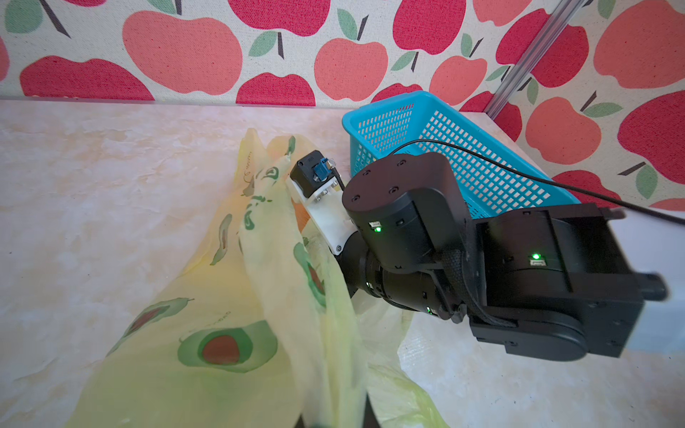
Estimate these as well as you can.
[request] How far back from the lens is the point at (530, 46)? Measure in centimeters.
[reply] 67.7cm.
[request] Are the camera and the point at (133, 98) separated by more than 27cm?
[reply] yes
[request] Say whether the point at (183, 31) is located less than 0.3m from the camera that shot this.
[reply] no
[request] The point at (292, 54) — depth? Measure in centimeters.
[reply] The camera is 50.1cm from the point at (292, 54).
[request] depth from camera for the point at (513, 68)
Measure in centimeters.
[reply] 72.1cm or so.
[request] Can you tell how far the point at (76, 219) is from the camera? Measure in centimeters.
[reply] It's roughly 29.7cm from the lens.
